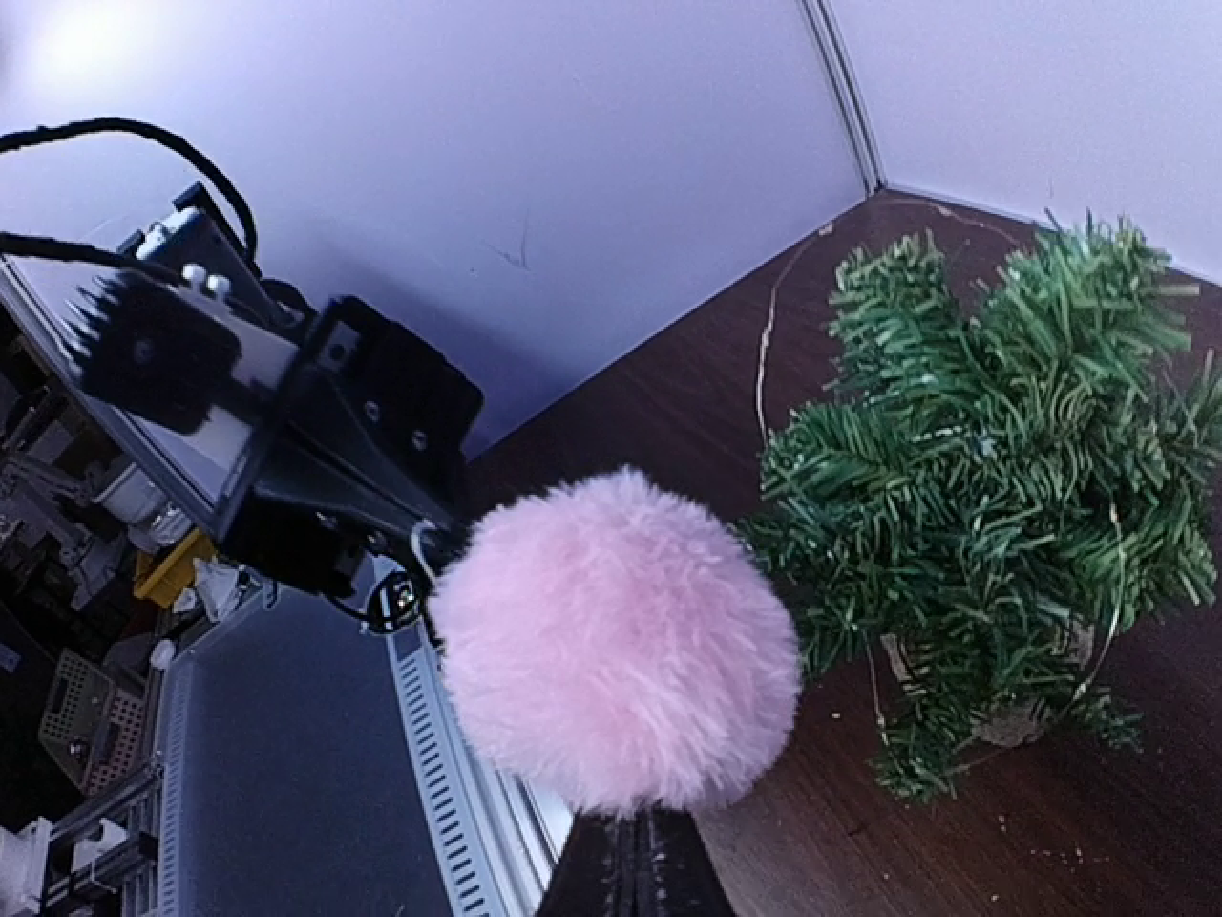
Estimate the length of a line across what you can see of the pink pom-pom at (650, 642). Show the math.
True span ≈ 4.9 cm
Edges: (450, 693), (786, 609)
Apparent span = √((786 - 450)² + (693 - 609)²) = 346 px
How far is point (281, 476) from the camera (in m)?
0.177
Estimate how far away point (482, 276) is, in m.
0.731
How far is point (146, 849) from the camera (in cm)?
47.4
